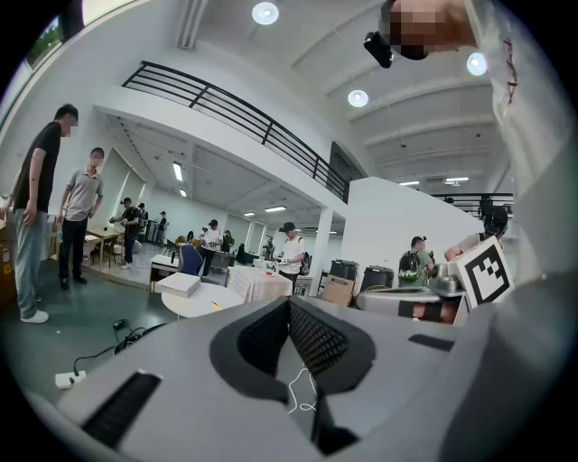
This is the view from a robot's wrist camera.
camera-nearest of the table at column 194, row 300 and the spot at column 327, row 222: table at column 194, row 300
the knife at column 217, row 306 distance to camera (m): 0.66
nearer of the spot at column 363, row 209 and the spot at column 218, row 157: spot at column 218, row 157
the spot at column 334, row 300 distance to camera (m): 2.68
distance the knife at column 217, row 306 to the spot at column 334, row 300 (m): 2.68
